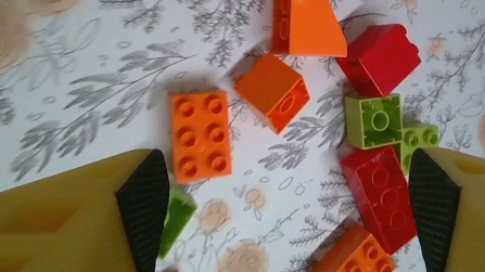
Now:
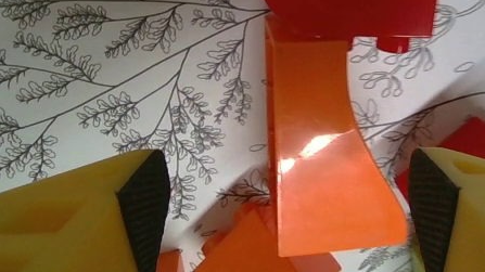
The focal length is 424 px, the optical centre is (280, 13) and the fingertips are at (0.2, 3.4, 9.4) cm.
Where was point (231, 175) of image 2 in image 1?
[252, 42]
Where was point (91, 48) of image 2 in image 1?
out of view
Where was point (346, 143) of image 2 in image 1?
[322, 0]
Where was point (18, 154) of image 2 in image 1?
[141, 14]
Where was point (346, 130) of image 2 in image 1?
out of view
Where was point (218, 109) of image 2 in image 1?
[249, 3]
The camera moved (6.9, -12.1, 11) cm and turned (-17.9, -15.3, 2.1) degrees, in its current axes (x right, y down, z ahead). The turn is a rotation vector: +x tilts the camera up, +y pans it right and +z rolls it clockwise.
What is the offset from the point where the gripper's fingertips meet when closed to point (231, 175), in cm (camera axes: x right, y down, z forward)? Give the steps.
Match in image 1: (252, 42)
Lens distortion: small
With the camera's turn undone = (252, 42) rotated by (17.9, 15.3, -2.1) degrees = (367, -95)
Parallax in y = -95 - 175 = -270 px
Pixels from centre = -95 - 13 = -108 px
Depth = (focal length * move down - pixels from centre * move ahead) / parallax = (424 * (-12.1) - (-108) * 11) / (-270) = (-5130.4 - (-1188)) / (-270) = -3942.4 / (-270) = 14.6 cm
Right of the camera = (x - centre x) * depth / focal length = (231 - 280) * 14.6 / 424 = -1.7 cm
Down from the camera = (y - centre y) * depth / focal length = (175 - 13) * 14.6 / 424 = 5.6 cm
Offset = (right, down, depth) - fingertips = (-1.7, 5.6, 14.6) - (0.2, 3.4, 9.4) = (-1.9, 2.2, 5.2) cm
If I closed now, would that point be between the fingertips? no
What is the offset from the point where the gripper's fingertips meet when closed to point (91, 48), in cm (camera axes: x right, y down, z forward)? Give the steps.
Match in image 1: out of view, so can't triangulate
Depth ~ 13.1 cm
Right of the camera = (x - centre x) * depth / focal length = (91 - 280) * 13.1 / 424 = -5.8 cm
Down from the camera = (y - centre y) * depth / focal length = (48 - 13) * 13.1 / 424 = 1.1 cm
Offset = (right, down, depth) - fingertips = (-5.8, 1.1, 13.1) - (0.2, 3.4, 9.4) = (-6.0, -2.3, 3.7) cm
If I closed now, would that point be between the fingertips? no
